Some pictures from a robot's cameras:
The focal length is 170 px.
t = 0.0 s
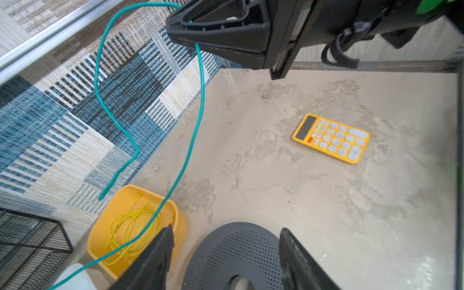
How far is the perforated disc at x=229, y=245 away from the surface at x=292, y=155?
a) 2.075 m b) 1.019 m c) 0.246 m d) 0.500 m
c
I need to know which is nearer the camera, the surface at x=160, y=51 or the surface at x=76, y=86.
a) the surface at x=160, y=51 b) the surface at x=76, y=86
b
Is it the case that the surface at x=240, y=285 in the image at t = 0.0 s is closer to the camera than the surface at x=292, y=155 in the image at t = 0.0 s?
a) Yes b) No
a
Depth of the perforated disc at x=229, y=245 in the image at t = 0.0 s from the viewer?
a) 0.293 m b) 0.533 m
a
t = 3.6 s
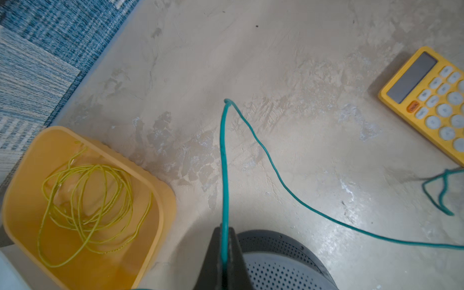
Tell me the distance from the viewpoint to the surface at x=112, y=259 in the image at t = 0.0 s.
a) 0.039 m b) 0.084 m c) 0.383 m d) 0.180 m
c
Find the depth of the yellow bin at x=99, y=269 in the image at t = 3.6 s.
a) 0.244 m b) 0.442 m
a
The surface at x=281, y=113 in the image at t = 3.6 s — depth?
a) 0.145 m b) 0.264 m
b
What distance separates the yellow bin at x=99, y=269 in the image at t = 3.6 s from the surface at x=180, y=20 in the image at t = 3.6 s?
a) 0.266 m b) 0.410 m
b
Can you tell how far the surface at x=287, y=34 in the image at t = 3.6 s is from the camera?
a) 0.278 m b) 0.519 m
a
